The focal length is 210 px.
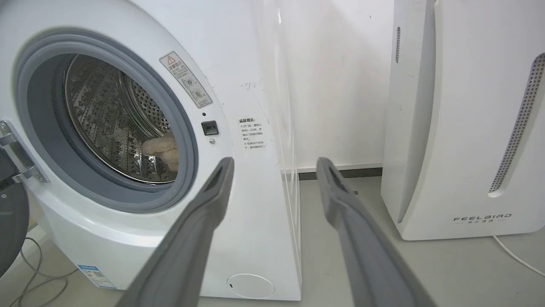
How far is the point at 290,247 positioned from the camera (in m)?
0.41

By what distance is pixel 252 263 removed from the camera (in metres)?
0.44

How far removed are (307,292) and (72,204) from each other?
602 mm

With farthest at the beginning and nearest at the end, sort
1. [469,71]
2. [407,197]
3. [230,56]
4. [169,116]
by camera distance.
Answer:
[407,197] → [469,71] → [169,116] → [230,56]

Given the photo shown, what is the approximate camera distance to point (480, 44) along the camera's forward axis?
13.49 inches

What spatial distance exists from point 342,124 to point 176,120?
64.5 cm

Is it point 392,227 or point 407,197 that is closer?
point 407,197

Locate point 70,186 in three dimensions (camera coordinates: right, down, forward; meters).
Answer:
(-0.419, 0.070, 0.420)

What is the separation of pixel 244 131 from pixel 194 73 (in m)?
0.10

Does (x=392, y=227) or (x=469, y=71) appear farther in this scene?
(x=392, y=227)

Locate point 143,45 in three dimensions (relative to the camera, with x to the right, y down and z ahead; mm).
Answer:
(-170, -142, 273)

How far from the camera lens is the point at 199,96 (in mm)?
298

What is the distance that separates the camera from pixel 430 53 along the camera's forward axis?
1.282ft

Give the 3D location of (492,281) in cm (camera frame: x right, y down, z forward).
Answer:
(54.4, 31.8, 47.7)

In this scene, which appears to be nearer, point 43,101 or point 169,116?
point 169,116

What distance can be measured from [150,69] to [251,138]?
17.1cm

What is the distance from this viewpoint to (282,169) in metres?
0.34

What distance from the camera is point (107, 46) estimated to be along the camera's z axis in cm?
27.6

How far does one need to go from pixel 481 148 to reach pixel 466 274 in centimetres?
33.4

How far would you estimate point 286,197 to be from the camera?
37.0cm

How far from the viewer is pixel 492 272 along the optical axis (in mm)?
495

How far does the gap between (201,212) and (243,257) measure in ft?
1.35

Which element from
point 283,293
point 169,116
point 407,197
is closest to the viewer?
point 169,116
